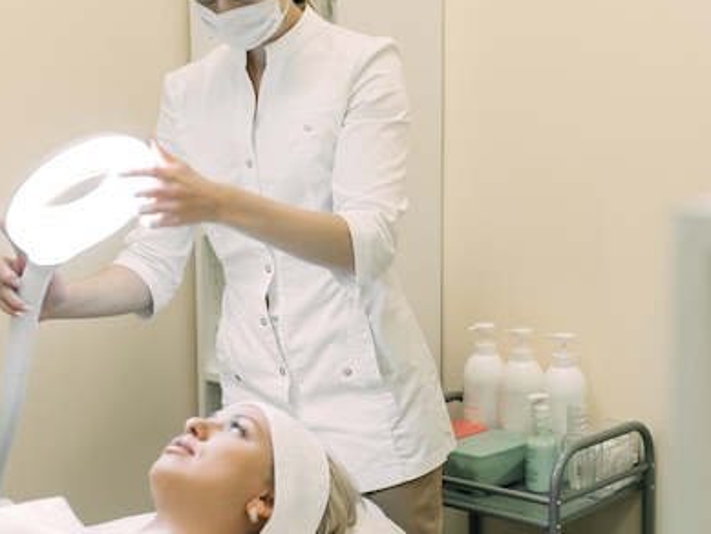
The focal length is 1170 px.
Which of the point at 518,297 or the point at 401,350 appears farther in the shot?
the point at 518,297

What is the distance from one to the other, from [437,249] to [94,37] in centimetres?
95

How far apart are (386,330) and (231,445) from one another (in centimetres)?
37

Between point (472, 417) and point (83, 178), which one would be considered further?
point (472, 417)

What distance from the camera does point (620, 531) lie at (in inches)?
105

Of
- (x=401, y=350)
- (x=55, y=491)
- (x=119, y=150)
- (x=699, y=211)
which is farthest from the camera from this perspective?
(x=55, y=491)

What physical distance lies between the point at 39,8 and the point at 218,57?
56cm

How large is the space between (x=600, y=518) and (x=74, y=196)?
5.27ft

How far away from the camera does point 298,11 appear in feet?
6.50

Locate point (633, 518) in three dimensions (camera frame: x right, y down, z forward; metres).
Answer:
(0.63, 0.57, 2.65)

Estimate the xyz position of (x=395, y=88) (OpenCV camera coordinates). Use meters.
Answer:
(0.07, -0.29, 1.93)

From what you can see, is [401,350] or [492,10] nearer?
[401,350]

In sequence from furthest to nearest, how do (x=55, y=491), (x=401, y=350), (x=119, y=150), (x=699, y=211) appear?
(x=55, y=491)
(x=401, y=350)
(x=119, y=150)
(x=699, y=211)

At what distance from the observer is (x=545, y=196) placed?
8.84 feet

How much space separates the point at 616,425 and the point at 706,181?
0.55 meters

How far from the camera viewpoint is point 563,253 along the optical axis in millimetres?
2678

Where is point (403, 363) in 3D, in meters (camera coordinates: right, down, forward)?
(0.08, 0.16, 1.96)

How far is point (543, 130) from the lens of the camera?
2.68 meters

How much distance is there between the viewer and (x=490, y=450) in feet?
7.98

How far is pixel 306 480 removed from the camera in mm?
1687

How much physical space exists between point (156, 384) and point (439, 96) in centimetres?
96

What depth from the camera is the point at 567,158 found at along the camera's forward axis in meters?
2.65

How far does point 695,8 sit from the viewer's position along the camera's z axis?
2435 mm
